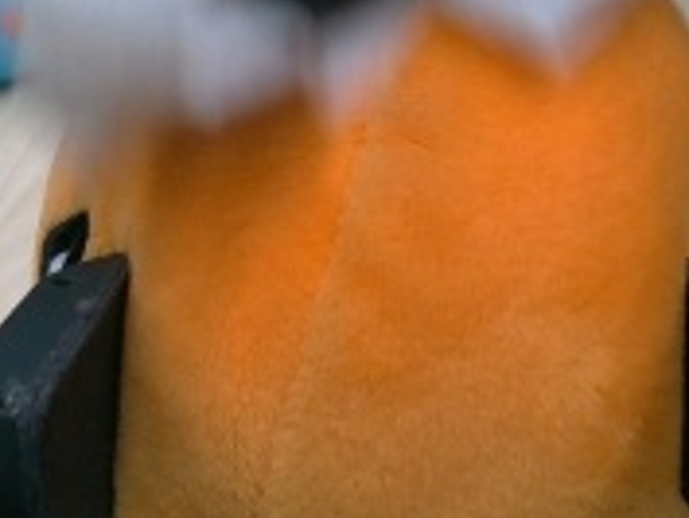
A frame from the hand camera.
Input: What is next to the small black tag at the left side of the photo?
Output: A black gripper finger
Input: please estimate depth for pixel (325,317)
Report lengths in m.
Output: 0.076 meters
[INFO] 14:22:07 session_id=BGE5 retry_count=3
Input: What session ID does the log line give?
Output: The log line gives the session ID as BGE5.
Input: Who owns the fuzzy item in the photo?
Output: Can't tell from the photo.
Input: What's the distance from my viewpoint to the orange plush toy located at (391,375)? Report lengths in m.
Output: 0.075 meters
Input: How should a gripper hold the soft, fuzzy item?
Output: Grip it gently but firmly enough that the soft fabric doesn't slip, without pulling at the seam.
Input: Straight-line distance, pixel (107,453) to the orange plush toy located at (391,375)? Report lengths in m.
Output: 0.030 meters
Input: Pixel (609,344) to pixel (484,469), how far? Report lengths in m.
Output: 0.017 meters
